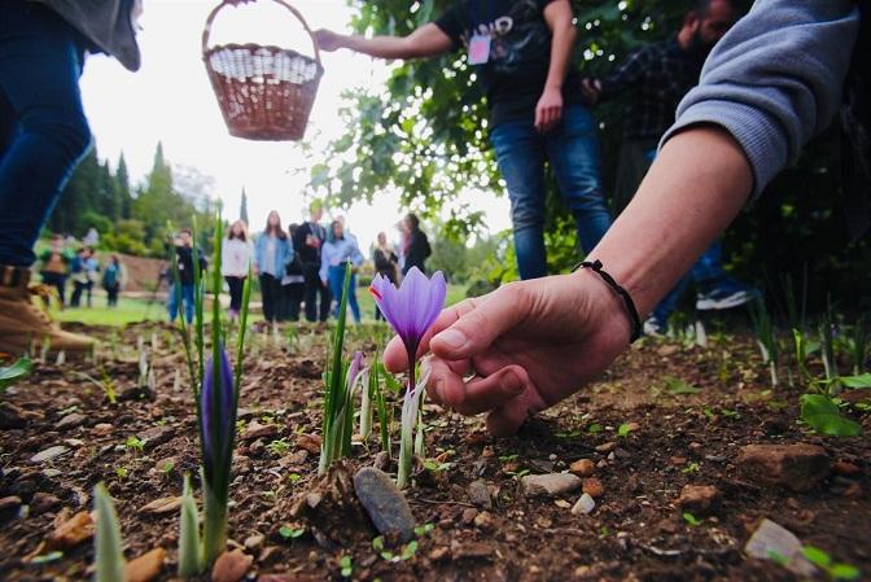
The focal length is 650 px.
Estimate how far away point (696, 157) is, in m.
0.507
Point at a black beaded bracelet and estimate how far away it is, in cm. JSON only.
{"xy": [620, 293], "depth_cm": 52.0}
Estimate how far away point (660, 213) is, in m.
0.509
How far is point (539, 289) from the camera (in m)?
0.492
